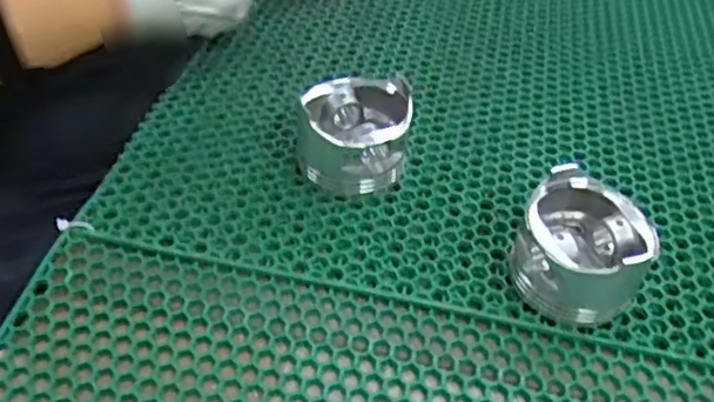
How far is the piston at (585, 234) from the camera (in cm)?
39.6
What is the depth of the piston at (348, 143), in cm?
45.7
